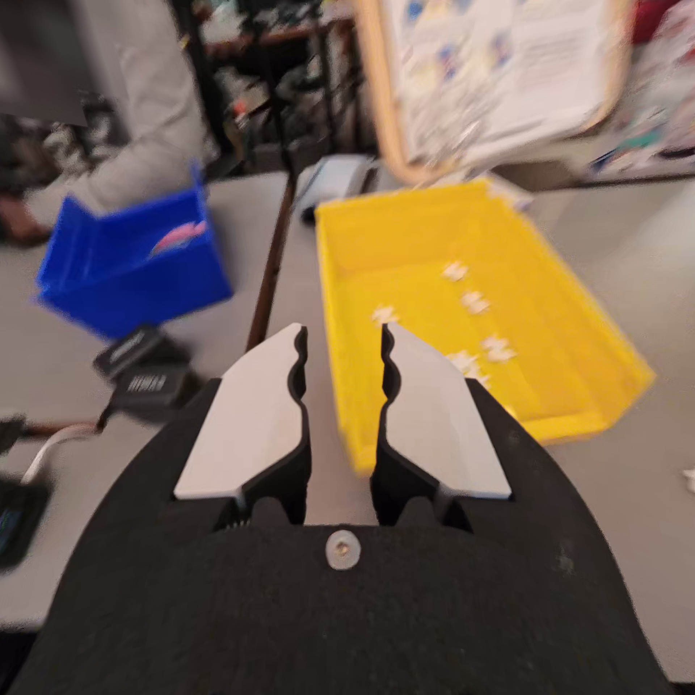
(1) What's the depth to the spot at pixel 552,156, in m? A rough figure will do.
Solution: roughly 0.57 m
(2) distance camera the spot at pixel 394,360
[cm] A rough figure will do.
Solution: roughly 10 cm
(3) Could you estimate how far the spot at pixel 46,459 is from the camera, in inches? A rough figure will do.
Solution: roughly 13 in
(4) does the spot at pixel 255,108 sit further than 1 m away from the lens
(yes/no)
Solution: yes
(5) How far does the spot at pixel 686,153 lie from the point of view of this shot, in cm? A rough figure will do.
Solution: roughly 50 cm
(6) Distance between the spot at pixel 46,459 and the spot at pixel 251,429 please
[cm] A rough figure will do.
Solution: roughly 42 cm
